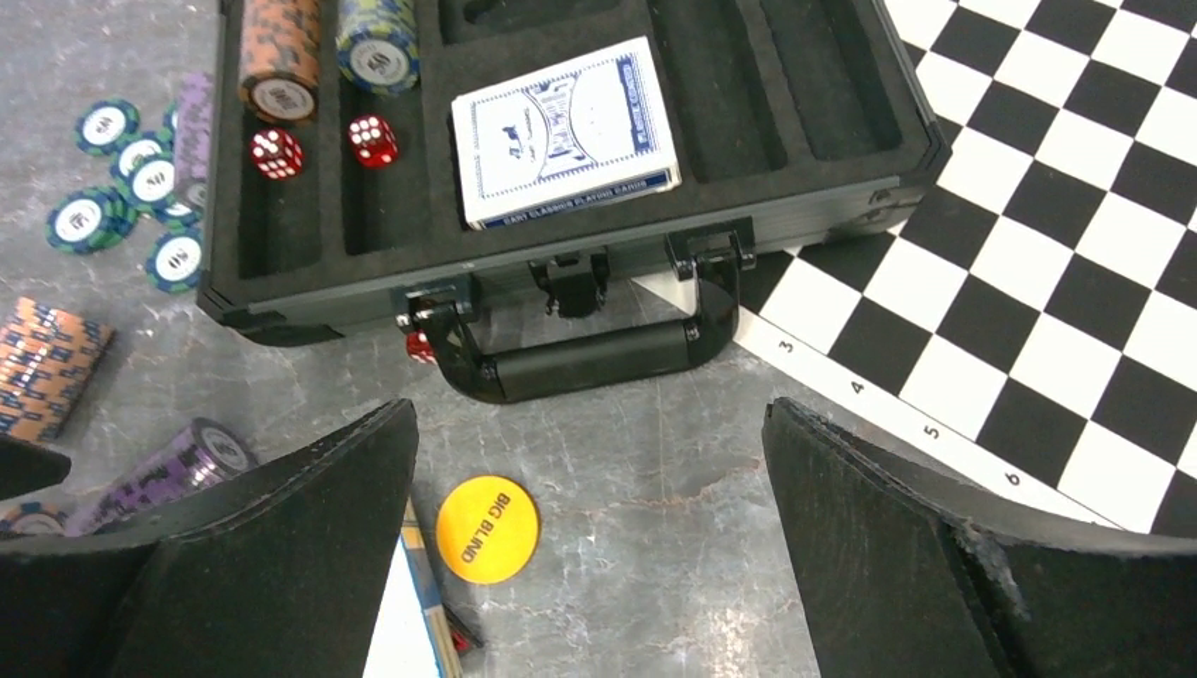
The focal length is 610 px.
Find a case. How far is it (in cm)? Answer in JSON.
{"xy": [346, 253], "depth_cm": 26.8}
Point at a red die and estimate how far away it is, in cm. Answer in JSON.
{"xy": [275, 151], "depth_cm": 29.8}
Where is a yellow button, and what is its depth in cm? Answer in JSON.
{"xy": [487, 521], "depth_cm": 28.1}
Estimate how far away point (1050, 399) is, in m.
0.28
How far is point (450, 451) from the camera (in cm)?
29.6
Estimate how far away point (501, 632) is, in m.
0.27
